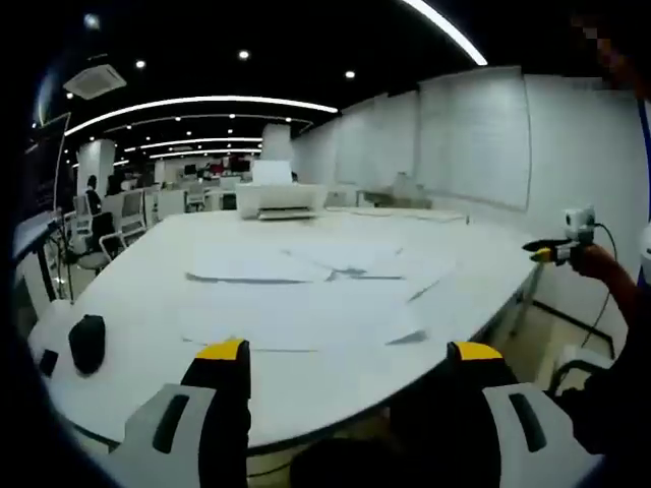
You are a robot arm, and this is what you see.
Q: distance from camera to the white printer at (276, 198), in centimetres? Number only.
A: 90.7
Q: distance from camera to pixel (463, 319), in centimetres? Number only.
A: 26.4
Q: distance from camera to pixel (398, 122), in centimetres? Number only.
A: 302.2
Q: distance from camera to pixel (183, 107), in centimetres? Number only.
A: 296.3
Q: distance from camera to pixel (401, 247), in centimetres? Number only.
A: 60.0
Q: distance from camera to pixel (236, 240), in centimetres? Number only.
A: 55.1
